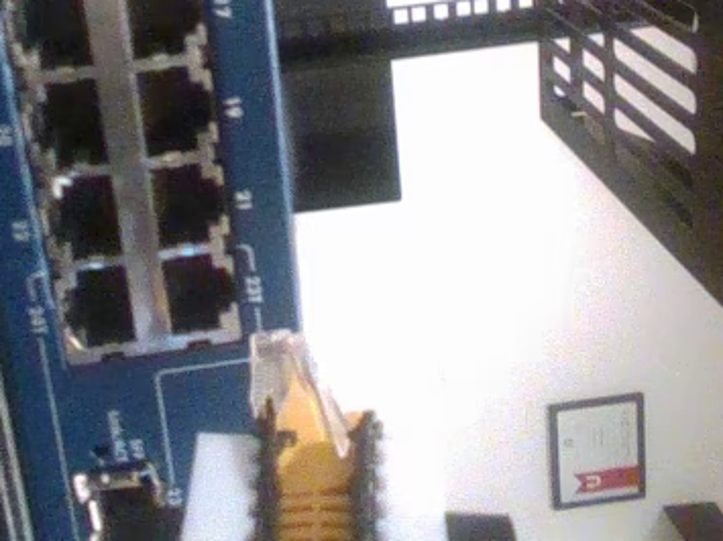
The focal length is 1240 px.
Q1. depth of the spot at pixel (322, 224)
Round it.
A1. 293 centimetres.

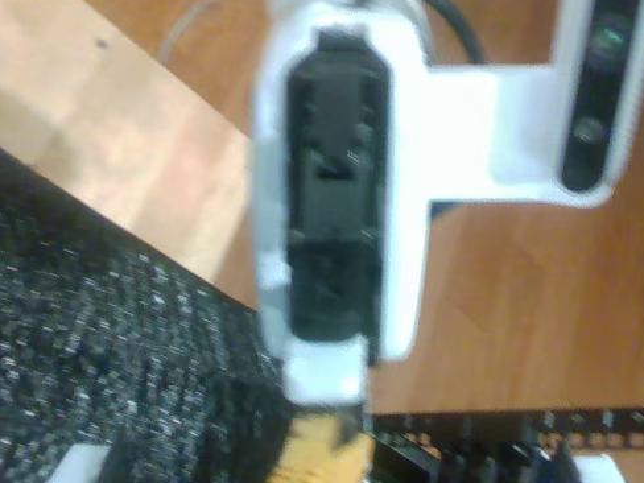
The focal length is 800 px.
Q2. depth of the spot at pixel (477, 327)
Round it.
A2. 175 centimetres.

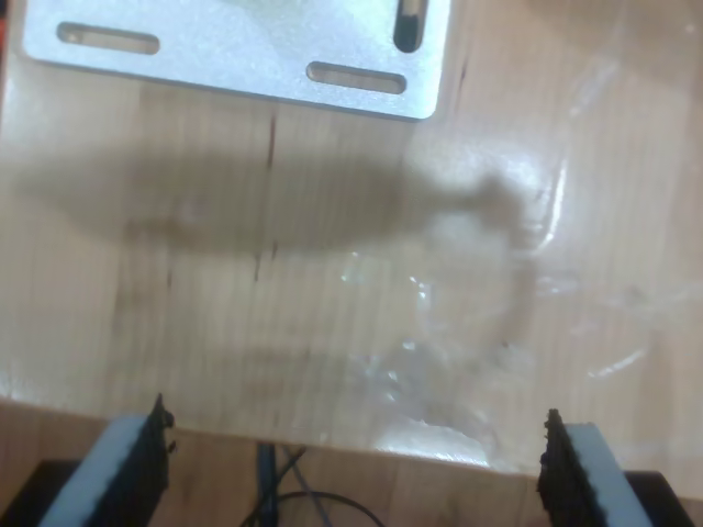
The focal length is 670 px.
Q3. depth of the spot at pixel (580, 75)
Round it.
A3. 21 centimetres.

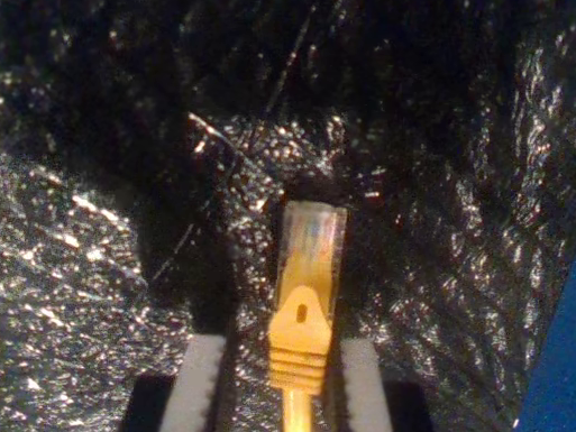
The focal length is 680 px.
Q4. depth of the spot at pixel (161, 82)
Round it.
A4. 11 centimetres.

